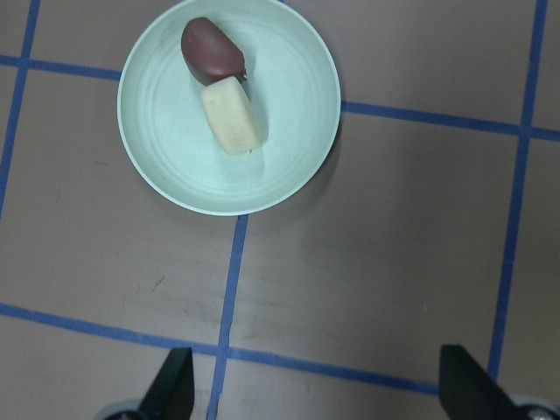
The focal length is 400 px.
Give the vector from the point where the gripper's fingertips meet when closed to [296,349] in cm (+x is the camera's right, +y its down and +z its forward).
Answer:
(-0.1, 7.0, 21.1)

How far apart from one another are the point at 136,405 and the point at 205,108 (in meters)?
0.28

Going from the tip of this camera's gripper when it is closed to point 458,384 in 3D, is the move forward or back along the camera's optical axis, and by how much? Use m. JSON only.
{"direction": "back", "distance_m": 0.030}

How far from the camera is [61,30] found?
399 mm

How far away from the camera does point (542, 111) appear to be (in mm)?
365

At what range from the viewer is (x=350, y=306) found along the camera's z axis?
14.55 inches

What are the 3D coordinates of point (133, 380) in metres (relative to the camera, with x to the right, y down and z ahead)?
(-0.141, 0.161, 0.379)

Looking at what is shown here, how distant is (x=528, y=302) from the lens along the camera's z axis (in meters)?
0.36

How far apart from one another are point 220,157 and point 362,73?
154 mm

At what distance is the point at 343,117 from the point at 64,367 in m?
0.35

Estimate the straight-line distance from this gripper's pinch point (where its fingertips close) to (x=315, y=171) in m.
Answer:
0.21

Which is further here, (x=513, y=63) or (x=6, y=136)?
(x=6, y=136)

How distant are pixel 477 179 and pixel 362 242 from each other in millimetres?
118

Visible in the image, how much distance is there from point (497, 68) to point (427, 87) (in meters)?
0.07

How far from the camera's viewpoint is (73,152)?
39.3cm

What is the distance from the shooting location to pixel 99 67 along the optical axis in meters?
0.40

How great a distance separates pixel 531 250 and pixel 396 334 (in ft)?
0.47

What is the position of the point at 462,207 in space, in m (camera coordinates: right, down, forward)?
(0.162, -0.001, 0.367)

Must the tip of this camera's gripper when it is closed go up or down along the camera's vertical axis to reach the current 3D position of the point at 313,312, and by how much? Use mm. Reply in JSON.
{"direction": "down", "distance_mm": 37}

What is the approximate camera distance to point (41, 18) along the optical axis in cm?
40.1

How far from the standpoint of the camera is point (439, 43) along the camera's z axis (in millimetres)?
374

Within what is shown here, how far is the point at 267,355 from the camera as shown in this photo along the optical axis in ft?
1.22

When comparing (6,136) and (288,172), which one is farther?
(6,136)

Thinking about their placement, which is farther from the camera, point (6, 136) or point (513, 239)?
point (6, 136)

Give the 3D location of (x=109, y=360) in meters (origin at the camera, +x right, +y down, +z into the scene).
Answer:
(-0.164, 0.143, 0.382)
